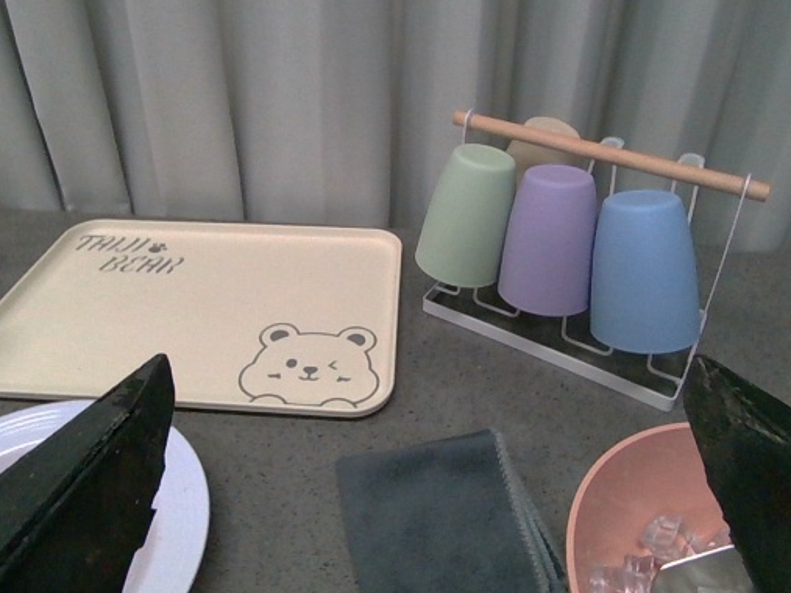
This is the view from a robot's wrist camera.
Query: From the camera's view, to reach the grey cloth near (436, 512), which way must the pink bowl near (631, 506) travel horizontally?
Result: Left
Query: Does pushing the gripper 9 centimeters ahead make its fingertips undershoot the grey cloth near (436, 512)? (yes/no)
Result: Yes
